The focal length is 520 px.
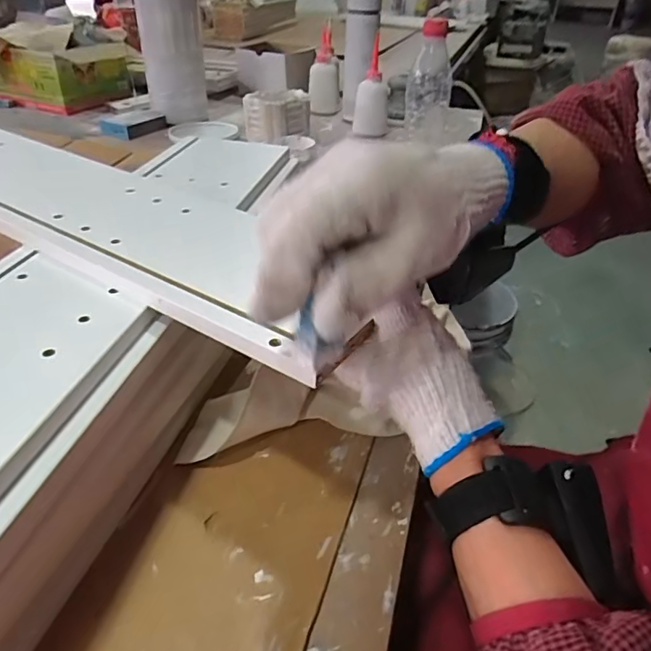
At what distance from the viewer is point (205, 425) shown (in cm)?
37.7

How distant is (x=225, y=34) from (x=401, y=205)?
6.406 feet

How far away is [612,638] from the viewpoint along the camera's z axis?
7.76 inches

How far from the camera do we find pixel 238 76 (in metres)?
1.150

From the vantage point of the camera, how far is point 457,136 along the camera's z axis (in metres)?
1.105

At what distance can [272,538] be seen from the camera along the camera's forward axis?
31.0 centimetres

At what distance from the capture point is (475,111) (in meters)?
1.120

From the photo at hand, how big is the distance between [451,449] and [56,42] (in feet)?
3.717

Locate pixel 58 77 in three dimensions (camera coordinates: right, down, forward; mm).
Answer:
(-498, -462, 973)

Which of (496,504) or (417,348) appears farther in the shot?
(417,348)

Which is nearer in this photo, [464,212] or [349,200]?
[349,200]

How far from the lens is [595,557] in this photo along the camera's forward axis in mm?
260

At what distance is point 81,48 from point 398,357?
3.416ft

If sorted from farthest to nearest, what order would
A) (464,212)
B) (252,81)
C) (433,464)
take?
(252,81) → (433,464) → (464,212)

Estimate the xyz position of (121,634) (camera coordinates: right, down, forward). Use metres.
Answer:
(-0.103, 0.157, 0.264)

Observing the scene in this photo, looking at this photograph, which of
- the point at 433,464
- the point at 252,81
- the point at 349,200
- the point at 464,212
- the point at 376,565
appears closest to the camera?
the point at 349,200

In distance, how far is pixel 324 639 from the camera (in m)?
0.271

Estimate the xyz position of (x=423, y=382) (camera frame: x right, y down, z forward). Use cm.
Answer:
(5.1, 3.0, 27.4)

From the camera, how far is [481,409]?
276 millimetres

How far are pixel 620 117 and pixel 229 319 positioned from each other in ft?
0.858

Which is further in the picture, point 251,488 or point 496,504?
point 251,488

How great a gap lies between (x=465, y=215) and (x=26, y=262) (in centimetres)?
28.2

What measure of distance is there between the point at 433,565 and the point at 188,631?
0.635 feet
